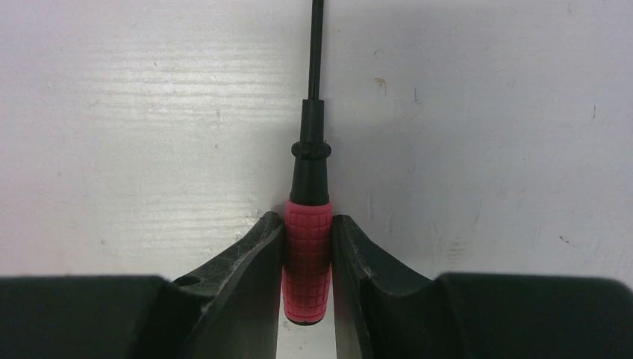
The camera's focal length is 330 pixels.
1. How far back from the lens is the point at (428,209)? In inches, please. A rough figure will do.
~6 inches
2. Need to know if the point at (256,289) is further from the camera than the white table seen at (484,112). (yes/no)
no
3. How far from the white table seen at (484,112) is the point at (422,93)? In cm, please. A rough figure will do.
~3 centimetres
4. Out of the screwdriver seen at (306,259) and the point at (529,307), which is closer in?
the point at (529,307)
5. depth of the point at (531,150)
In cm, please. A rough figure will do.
~14 centimetres
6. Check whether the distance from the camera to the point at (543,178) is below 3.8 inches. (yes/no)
no
